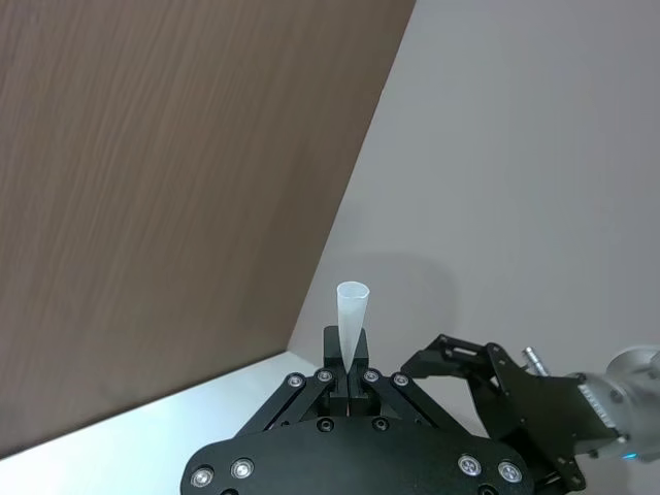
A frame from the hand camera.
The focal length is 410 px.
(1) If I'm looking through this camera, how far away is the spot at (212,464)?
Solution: ~4.8 inches
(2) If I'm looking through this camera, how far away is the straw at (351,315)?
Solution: ~6.3 inches
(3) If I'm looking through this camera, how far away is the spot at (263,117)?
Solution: ~17.9 inches
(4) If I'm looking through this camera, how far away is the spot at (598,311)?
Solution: ~23.3 inches
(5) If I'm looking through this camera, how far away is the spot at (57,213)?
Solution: ~11.5 inches
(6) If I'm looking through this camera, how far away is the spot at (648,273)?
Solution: ~22.1 inches
